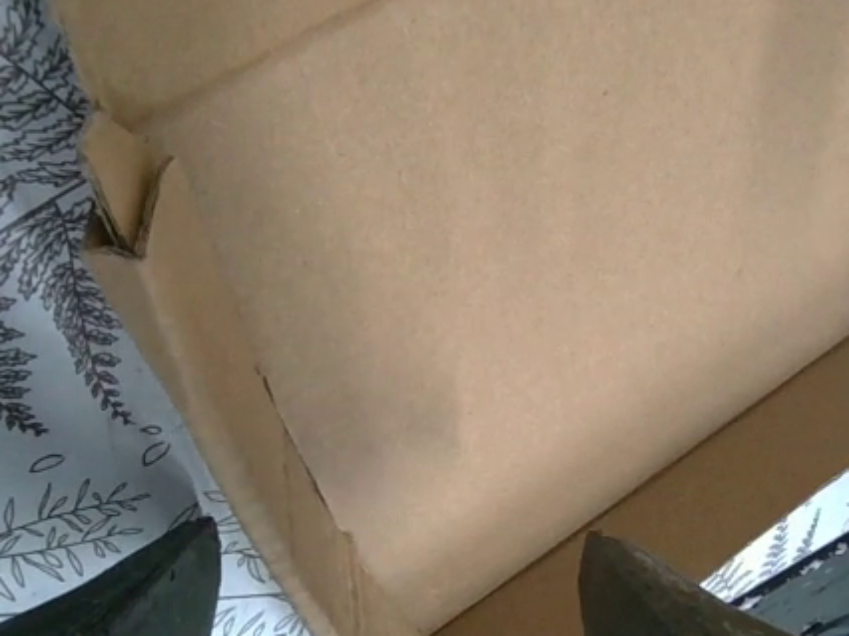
<question>Estimate how far the box @ <543, 274> sits to the left or right of the gripper tips. Tell me briefly.</question>
<answer>2.7 cm right, approximately.</answer>
<question>Tell me whether the jaws would still fall short of the box @ <543, 274> once pushed 10 cm along their axis.</question>
<answer>no</answer>
